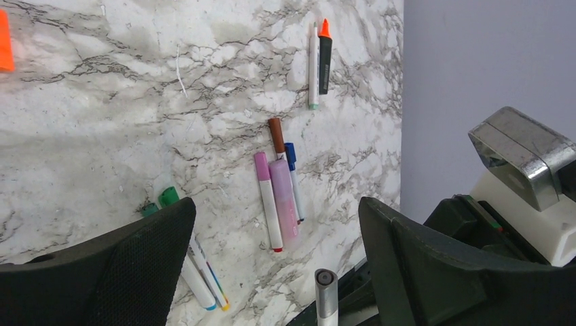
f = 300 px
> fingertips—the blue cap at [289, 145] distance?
approx. 20.4 cm
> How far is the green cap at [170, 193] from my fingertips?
approx. 12.5 cm
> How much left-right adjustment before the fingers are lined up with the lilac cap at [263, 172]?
left 2.2 cm
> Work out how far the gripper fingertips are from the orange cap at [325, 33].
approx. 31.6 cm
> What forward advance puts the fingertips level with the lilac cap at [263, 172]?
approx. 12.0 cm
